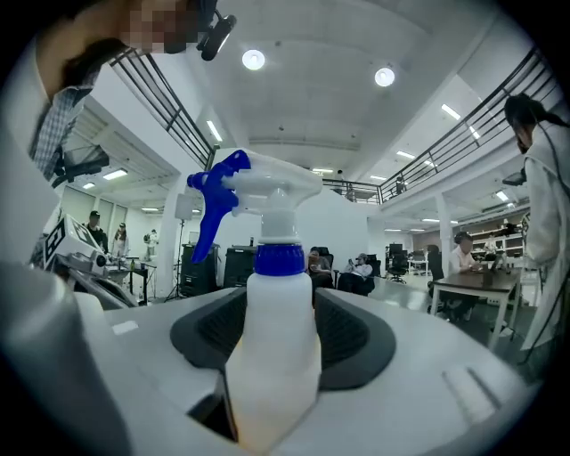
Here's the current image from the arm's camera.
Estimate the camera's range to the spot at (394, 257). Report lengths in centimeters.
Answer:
513.2 cm
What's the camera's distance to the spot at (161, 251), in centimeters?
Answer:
170.2 cm
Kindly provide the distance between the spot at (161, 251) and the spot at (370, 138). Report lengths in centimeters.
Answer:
836.4 cm
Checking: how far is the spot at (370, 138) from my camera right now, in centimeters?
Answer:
513.6 cm
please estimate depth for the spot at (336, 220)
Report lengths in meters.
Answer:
3.041 m
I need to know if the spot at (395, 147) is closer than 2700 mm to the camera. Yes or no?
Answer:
No
